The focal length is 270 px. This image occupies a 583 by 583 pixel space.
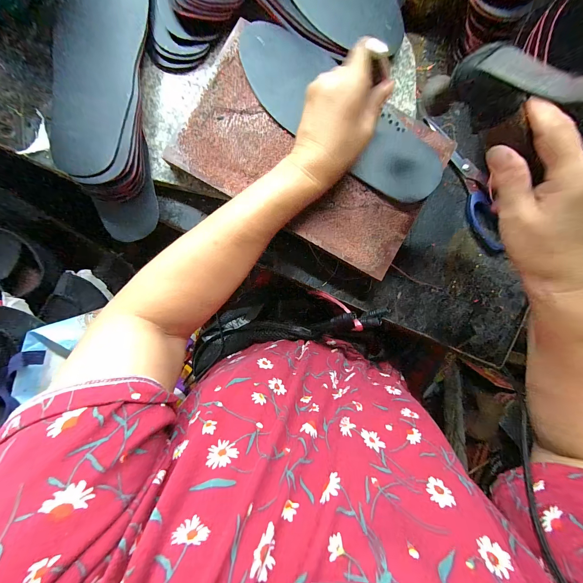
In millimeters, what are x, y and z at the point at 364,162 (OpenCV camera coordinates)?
(80, -142, 293)

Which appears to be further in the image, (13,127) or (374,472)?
(13,127)

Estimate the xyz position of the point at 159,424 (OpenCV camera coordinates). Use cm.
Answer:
(-8.5, 8.6, 17.2)

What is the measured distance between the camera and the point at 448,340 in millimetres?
334

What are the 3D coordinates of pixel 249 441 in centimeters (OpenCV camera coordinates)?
(-2.9, 10.4, 18.4)

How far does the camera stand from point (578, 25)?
349 millimetres

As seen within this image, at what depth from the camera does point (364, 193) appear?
0.297 metres

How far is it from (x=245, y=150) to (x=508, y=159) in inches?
9.45

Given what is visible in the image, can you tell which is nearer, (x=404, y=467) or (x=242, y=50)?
(x=404, y=467)

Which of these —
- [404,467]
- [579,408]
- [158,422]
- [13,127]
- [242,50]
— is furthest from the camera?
[13,127]

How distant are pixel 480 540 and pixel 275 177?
30.6 cm

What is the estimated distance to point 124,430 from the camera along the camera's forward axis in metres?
0.157

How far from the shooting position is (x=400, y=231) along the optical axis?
0.298m

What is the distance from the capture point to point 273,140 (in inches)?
11.57

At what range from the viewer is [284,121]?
0.292 metres

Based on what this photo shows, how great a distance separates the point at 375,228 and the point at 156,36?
326 mm

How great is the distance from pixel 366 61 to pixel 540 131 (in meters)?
0.138

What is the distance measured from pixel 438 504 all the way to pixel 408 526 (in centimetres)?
3.1

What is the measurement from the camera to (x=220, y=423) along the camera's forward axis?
191 millimetres

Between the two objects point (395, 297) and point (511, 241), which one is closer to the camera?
point (511, 241)

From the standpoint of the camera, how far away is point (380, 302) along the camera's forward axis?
33.3 centimetres

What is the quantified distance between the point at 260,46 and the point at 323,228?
8.17 inches

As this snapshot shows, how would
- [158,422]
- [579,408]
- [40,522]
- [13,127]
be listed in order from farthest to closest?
[13,127] → [579,408] → [158,422] → [40,522]
